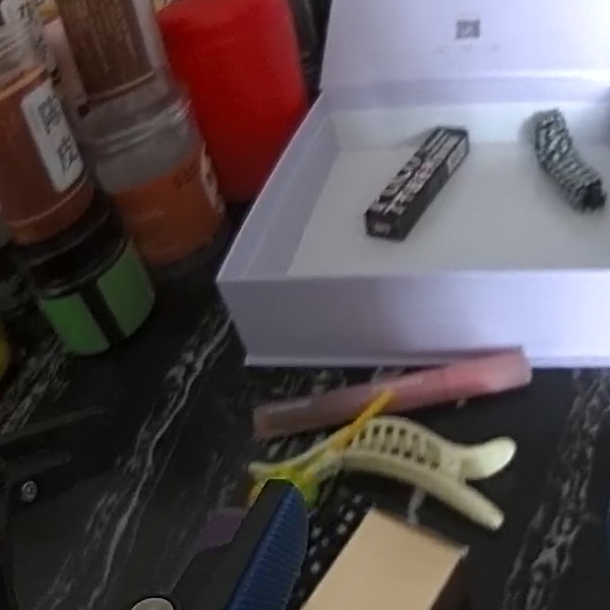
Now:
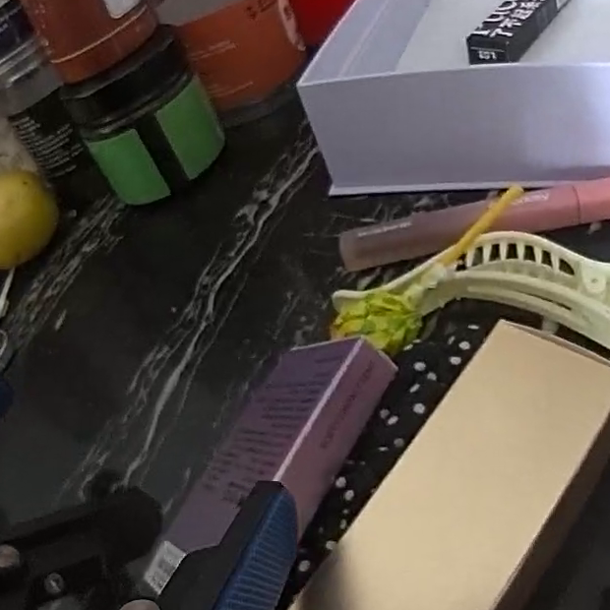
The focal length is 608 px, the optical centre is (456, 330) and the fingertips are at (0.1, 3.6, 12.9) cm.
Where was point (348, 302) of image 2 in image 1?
[261, 475]
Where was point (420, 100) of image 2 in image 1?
[317, 296]
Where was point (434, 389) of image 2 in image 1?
[326, 552]
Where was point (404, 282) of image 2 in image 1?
[304, 461]
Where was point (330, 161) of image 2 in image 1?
[243, 338]
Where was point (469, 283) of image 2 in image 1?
[356, 460]
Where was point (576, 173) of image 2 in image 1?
[448, 355]
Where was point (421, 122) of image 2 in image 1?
[319, 312]
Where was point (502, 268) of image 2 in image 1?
[381, 448]
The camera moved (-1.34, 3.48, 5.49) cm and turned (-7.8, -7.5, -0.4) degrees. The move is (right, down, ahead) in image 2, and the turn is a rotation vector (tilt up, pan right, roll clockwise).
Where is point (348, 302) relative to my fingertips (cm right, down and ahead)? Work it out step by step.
In image 1: (261, 475)
Lens distortion: too large to triangulate
Estimated depth ≈ 19.6 cm
Right of the camera = (x - centre x) · depth / focal length = (348 - 456) · 19.6 / 608 = -3.5 cm
Down from the camera = (y - centre y) · depth / focal length = (302 - 330) · 19.6 / 608 = -0.9 cm
From the fingertips = (right, down, depth) - fingertips = (-3.5, -0.9, 19.6) - (0.1, 3.6, 12.9) = (-3.6, -4.5, 6.7) cm
Would closing now pinch that exact spot? no
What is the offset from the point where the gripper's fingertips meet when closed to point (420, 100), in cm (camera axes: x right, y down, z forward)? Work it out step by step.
In image 1: (317, 296)
Lens distortion: too large to triangulate
Estimated depth ≈ 21.9 cm
Right of the camera ≈ -1.4 cm
Down from the camera ≈ -8.7 cm
From the fingertips = (right, down, depth) - fingertips = (-1.4, -8.7, 21.9) - (0.1, 3.6, 12.9) = (-1.5, -12.3, 9.0) cm
Would closing now pinch that exact spot? no
